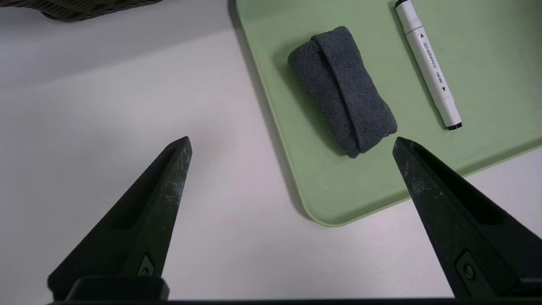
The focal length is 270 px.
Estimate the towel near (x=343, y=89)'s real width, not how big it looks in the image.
0.057 meters

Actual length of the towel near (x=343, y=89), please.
0.115 meters

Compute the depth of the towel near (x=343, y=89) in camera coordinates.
0.243 meters

